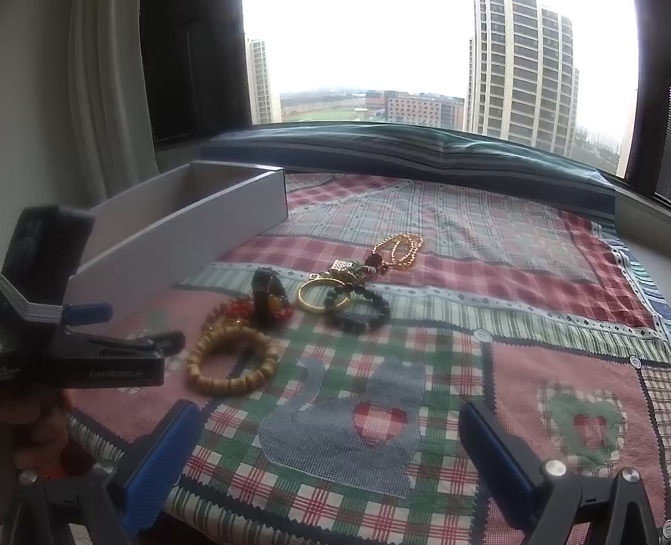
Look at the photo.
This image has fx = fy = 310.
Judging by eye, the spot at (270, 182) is 521 mm from the camera.
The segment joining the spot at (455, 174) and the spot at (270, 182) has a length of 459 mm.
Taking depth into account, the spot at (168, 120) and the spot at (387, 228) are 1020 mm apart.
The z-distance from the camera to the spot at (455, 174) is 713 mm.
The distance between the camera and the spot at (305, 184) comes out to 758 mm.
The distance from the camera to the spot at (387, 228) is 548 mm.
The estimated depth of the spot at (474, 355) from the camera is 298 mm.
